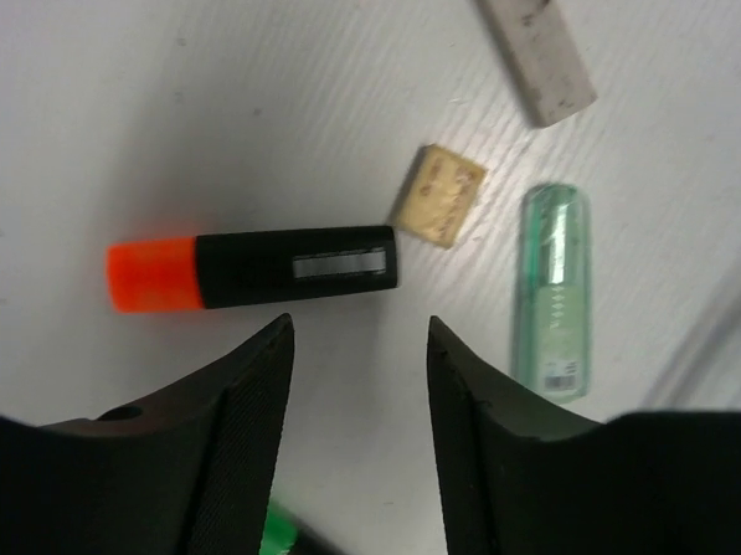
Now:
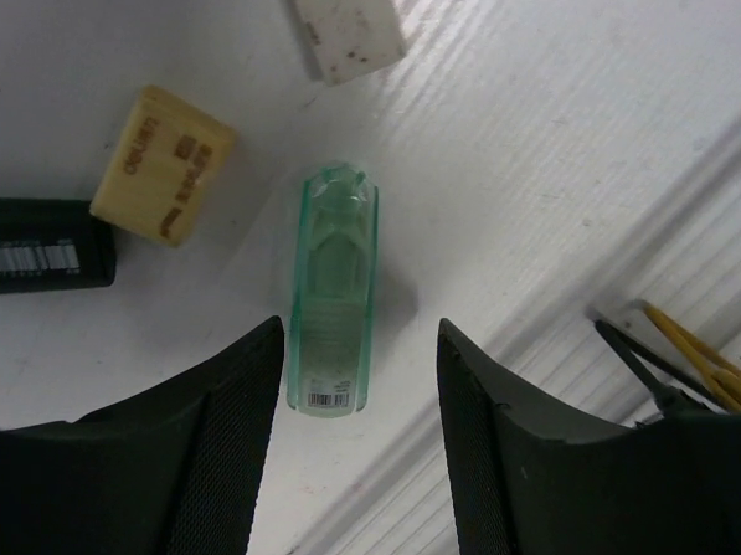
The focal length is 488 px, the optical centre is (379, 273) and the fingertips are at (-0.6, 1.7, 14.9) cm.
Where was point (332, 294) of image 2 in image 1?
[556, 284]
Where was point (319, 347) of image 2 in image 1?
[550, 331]
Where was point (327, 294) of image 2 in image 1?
[553, 284]
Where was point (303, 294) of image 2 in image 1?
[535, 284]
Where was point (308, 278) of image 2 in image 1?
[539, 270]
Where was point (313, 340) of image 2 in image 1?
[545, 326]
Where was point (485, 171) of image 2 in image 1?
[659, 182]
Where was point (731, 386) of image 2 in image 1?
out of view
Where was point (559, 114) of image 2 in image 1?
[708, 133]
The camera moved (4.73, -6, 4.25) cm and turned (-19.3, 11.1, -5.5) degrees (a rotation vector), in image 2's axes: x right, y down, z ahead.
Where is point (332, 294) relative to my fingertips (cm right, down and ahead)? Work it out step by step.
Match in image 1: (556, 284)
Lens distortion: small
Corrected for the turn = (556, 284) rotated by (19.3, -11.1, 5.5) degrees = (466, 131)
Shift in y = 131 - 294 = -163 px
Pixels from centre = 131 - 273 = -142 px
Depth = (focal length * move down - pixels from centre * move ahead) / shift = (488 * (-6) - (-142) * 4.25) / (-163) = (-2928 - (-603.5)) / (-163) = -2324.5 / (-163) = 14.3 cm
Right of the camera = (x - centre x) * depth / focal length = (332 - 379) * 14.3 / 488 = -1.4 cm
Down from the camera = (y - centre y) * depth / focal length = (294 - 273) * 14.3 / 488 = 0.6 cm
From the fingertips = (right, down, depth) - fingertips = (-1.4, 0.6, 14.3) - (-0.6, 1.7, 14.9) = (-0.8, -1.1, -0.6) cm
Between the fingers? maybe
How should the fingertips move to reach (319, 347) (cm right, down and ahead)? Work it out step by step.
Match in image 1: (550, 331)
Lens distortion: small
Corrected for the turn = (550, 331) rotated by (19.3, -11.1, 5.5) degrees = (452, 177)
Shift in y = 177 - 347 = -170 px
Pixels from centre = 177 - 273 = -96 px
Depth = (focal length * move down - pixels from centre * move ahead) / shift = (488 * (-6) - (-96) * 4.25) / (-170) = (-2928 - (-408)) / (-170) = -2520 / (-170) = 14.8 cm
Right of the camera = (x - centre x) * depth / focal length = (319 - 379) * 14.8 / 488 = -1.8 cm
Down from the camera = (y - centre y) * depth / focal length = (347 - 273) * 14.8 / 488 = 2.2 cm
From the fingertips = (right, down, depth) - fingertips = (-1.8, 2.2, 14.8) - (-0.6, 1.7, 14.9) = (-1.2, 0.5, -0.1) cm
Between the fingers? yes
